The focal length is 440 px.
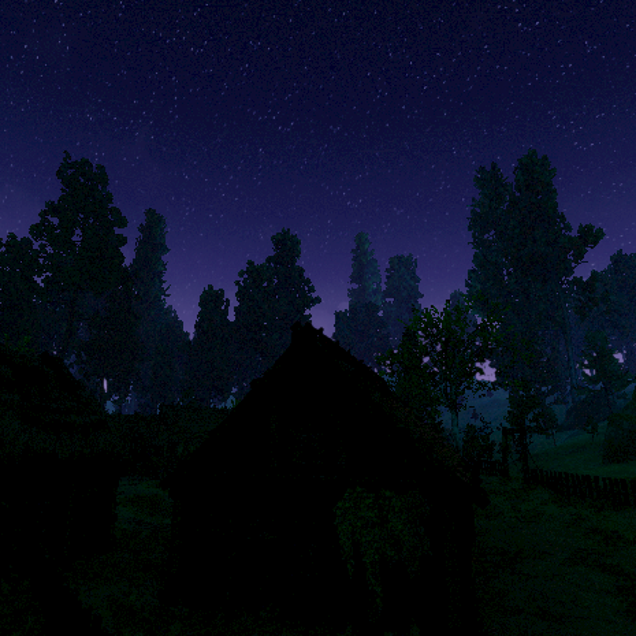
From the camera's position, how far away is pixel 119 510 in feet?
75.8

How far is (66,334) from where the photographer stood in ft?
254

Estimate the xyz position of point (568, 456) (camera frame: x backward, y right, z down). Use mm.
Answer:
(-57033, 32217, 18009)

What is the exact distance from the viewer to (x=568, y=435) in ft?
257

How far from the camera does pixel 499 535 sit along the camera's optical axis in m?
21.6

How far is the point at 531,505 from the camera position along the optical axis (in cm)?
2501

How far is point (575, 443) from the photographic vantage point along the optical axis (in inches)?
2502

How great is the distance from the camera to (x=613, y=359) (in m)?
79.6

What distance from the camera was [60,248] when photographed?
7692cm

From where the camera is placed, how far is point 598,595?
13512mm
